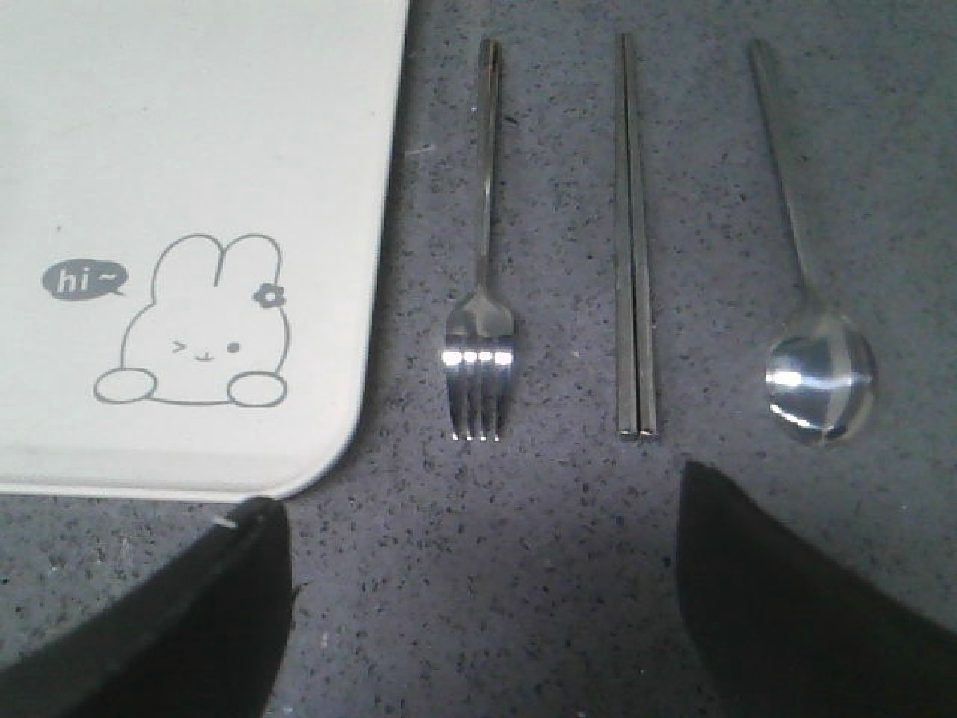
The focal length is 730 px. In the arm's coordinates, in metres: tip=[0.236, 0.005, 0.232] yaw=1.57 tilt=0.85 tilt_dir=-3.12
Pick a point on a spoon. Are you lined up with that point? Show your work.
Spoon: at (823, 367)
Spot straight below the gripper: (504, 638)
Error right in the picture ≈ 0.115 m
Error up in the picture ≈ 0.087 m
Picture right, in the arm's axes = (cos(yaw), sin(yaw)) = (cos(1.57), sin(1.57)) = (0.001, 1.000)
Picture up, in the arm's axes = (-sin(yaw), cos(yaw)) = (-1.000, 0.001)
Move = error right × picture right + error up × picture up = 0.115 × (0.001, 1.000) + 0.087 × (-1.000, 0.001) = (-0.087, 0.115) m
New position = tip + move = (0.236, 0.005) + (-0.087, 0.115) = (0.149, 0.120) m
Distance to move = √((-0.087)² + 0.115²) = 0.144 m
Lined up (within 0.02 m)? 0.144 ≥ 0.02, so no
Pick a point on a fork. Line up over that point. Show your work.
Fork: at (480, 325)
Spot straight below the gripper: (504, 638)
Error right in the picture ≈ -0.005 m
Error up in the picture ≈ 0.106 m
Picture right, in the arm's axes = (cos(yaw), sin(yaw)) = (cos(1.57), sin(1.57)) = (0.001, 1.000)
Picture up, in the arm's axes = (-sin(yaw), cos(yaw)) = (-1.000, 0.001)
Move = error right × picture right + error up × picture up = -0.005 × (0.001, 1.000) + 0.106 × (-1.000, 0.001) = (-0.106, -0.005) m
New position = tip + move = (0.236, 0.005) + (-0.106, -0.005) = (0.130, 0.000) m
Distance to move = √((-0.106)² + (-0.005)²) = 0.106 m
Lined up to begin with (within 0.02 m)? 0.106 ≥ 0.02, so no
